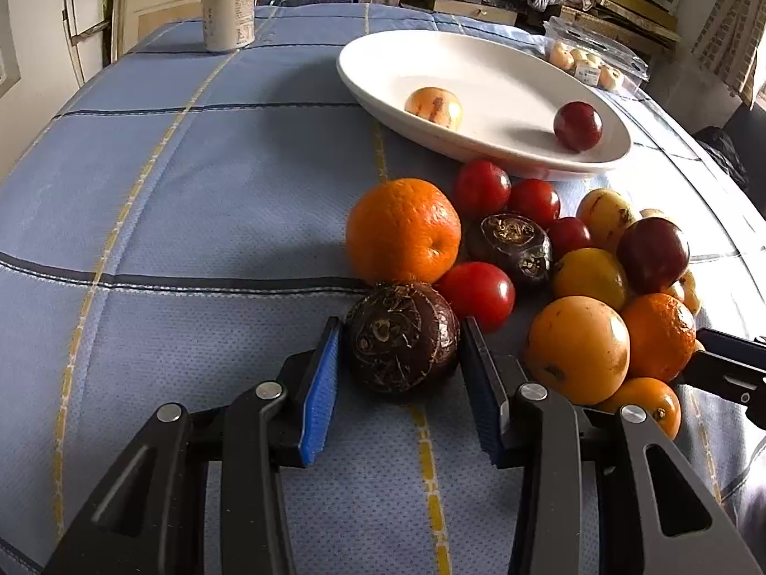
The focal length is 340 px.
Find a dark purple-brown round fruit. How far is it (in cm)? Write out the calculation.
Pixel: (401, 349)
Endpoints: (346, 342), (458, 336)
Size in pixels = √((458 - 346)² + (342 - 336)²) = 112 px
True size ≈ 3.7 cm
Depth = focal length × true size / size in pixels = 340 × 3.7 / 112 = 11.2 cm
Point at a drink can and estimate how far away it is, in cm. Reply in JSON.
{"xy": [228, 14], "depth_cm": 28.7}
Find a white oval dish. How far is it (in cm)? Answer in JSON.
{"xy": [490, 82], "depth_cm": 32.4}
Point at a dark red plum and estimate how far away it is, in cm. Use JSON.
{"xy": [578, 126], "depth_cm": 22.7}
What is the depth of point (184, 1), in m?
0.844
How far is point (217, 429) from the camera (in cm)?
6.6
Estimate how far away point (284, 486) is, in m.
0.090
